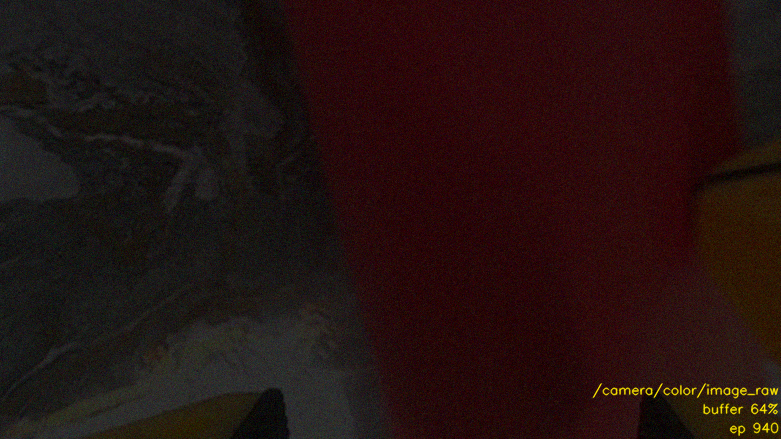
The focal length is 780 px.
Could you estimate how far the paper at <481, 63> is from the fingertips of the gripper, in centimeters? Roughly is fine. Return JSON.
{"estimate_cm": 5}
